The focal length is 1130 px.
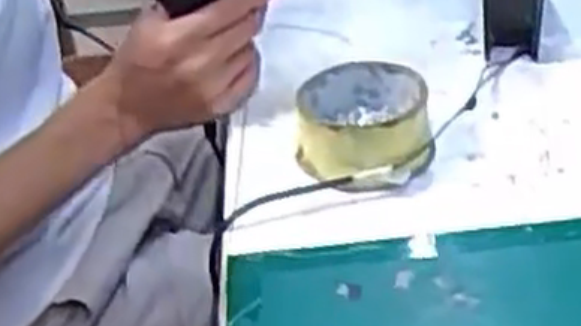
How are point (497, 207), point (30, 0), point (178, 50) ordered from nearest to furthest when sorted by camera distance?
point (497, 207) < point (178, 50) < point (30, 0)

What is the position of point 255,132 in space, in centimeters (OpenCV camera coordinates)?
(-2.4, -2.1, 78.8)

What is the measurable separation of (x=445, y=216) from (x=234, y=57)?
0.20 metres

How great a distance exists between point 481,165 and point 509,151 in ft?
0.07

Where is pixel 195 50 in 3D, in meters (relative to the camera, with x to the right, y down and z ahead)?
(-0.065, -0.077, 0.775)

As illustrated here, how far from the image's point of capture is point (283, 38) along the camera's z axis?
91.0 centimetres

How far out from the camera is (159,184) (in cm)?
100.6

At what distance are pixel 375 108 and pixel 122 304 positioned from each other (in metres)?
0.28

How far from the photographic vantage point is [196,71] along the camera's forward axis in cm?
76.9

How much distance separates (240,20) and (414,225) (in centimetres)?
19.9

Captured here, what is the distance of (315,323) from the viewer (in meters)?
0.62

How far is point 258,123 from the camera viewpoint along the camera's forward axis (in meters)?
0.80

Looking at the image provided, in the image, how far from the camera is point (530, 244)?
25.68 inches

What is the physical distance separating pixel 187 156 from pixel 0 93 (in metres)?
0.22

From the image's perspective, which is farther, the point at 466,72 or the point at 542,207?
the point at 466,72

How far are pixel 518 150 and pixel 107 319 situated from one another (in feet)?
1.20

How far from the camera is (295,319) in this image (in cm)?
62.6

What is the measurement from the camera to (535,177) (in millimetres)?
707

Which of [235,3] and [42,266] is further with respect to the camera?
[42,266]

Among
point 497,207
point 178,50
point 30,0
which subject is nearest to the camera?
point 497,207

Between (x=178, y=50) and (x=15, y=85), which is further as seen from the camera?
(x=15, y=85)

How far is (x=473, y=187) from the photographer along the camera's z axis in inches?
27.32

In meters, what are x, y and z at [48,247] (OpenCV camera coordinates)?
(-0.182, 0.064, 0.874)
